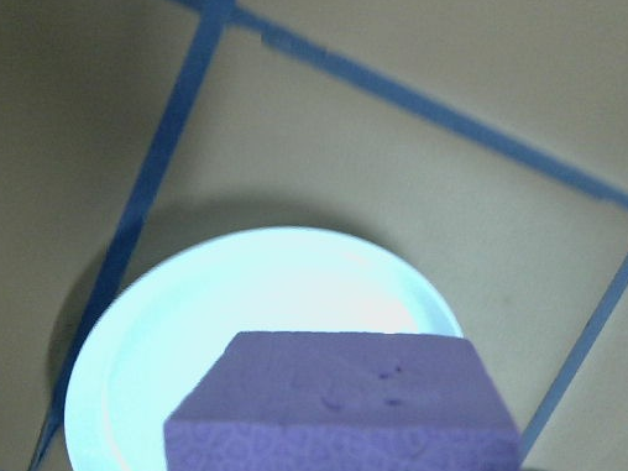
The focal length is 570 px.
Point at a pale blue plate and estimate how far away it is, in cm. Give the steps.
Location: (189, 345)
Opposite edges: (64, 418), (397, 257)
Size in the image = √((397 - 64)² + (418 - 257)²) = 370 px
Physical size ≈ 17.6 cm
Distance from the camera = focal length × physical size / size in the image = 570 × 17.6 / 370 = 27.1 cm
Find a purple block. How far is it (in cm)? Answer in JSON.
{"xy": [343, 437], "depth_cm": 10.7}
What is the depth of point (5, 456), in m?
0.290
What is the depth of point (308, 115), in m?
0.262
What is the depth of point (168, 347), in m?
0.281
